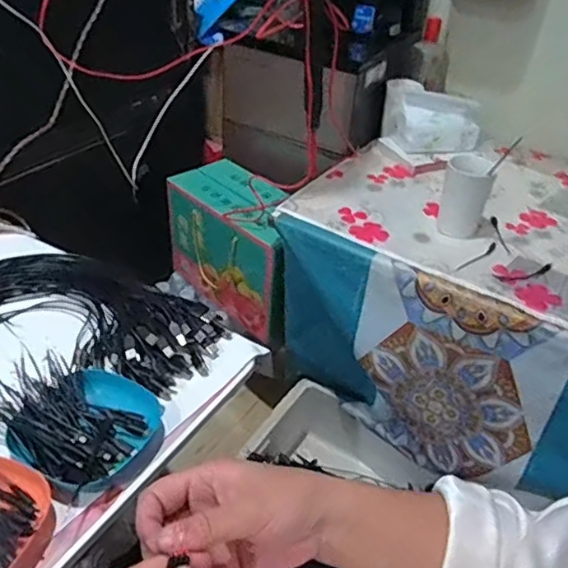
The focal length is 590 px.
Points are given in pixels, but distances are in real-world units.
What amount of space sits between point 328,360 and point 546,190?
539 mm

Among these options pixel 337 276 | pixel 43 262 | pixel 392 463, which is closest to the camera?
pixel 43 262

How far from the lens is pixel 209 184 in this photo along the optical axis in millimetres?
1226

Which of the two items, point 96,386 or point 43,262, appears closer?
point 96,386

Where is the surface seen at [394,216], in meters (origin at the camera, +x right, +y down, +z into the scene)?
(0.193, -0.118, 1.027)

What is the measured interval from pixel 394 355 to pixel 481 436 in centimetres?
18.8

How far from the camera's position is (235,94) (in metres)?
1.296

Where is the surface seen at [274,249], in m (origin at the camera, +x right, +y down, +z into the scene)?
(-0.017, -0.061, 1.051)

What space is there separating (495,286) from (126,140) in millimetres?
786

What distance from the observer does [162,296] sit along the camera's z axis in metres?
0.795

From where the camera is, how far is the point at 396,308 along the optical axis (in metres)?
0.940

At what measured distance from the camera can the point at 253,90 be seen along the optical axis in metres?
1.271

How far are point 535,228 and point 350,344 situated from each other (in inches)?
15.11

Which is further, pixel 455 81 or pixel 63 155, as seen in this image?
pixel 455 81

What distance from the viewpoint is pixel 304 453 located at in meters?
1.266

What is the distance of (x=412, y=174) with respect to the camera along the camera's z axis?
1150 mm

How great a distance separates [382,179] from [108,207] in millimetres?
540

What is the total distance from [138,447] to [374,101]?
890 mm

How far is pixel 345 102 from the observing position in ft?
3.670

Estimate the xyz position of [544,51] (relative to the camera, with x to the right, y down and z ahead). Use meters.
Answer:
(0.536, -0.478, 1.211)

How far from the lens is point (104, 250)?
1.174 m

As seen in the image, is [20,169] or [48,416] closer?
[48,416]

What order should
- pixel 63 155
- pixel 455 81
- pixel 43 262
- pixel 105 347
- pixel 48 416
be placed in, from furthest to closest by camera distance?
pixel 455 81 > pixel 63 155 > pixel 43 262 > pixel 105 347 > pixel 48 416
